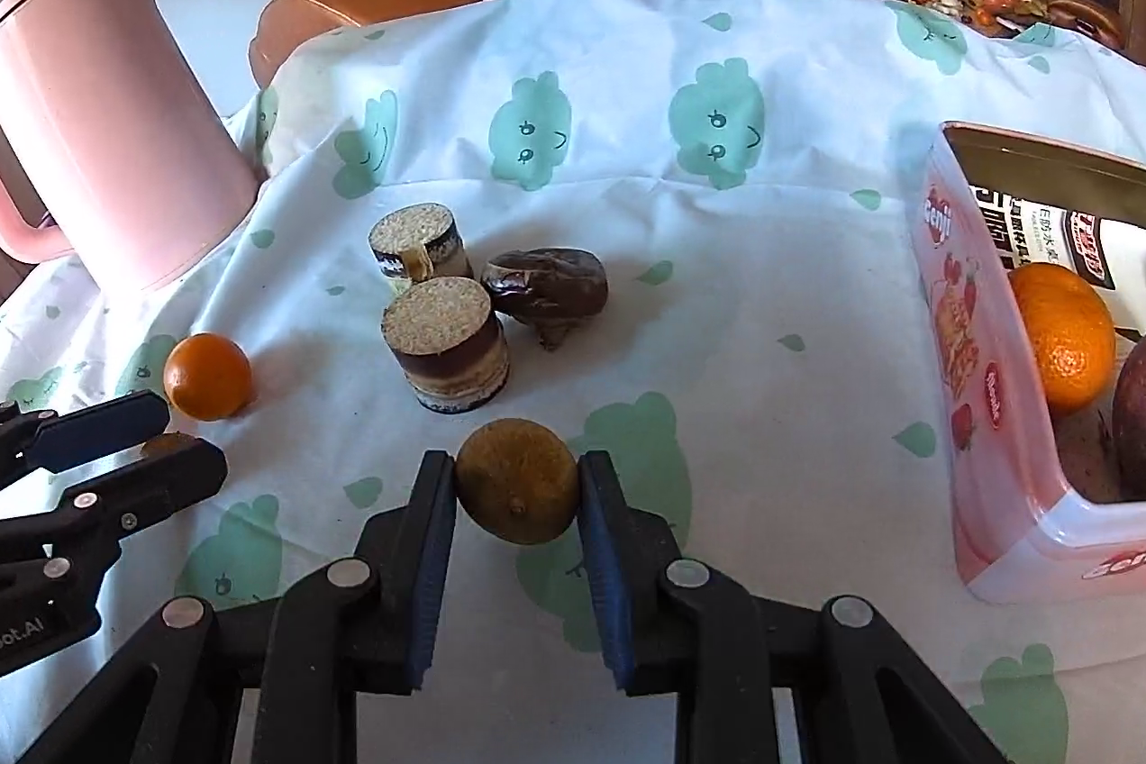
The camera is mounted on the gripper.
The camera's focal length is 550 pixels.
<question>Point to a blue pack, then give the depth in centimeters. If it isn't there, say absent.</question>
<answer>absent</answer>
<question>Where in the image do you see a rough brown round fruit, and how far from the camera (in centimeters)? If it isn't there, say absent.</question>
<answer>514,491, 10.9 cm</answer>
